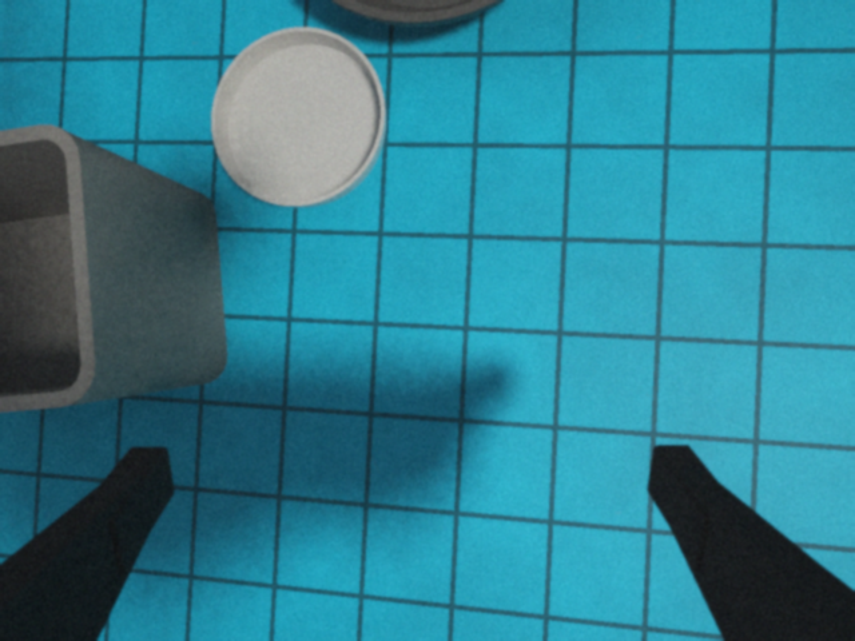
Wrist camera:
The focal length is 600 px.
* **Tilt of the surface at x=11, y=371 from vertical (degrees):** 90
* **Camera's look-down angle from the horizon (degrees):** 82
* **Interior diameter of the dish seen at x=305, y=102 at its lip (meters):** 0.06
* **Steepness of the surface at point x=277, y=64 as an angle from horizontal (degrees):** 0
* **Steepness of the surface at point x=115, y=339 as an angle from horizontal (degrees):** 90
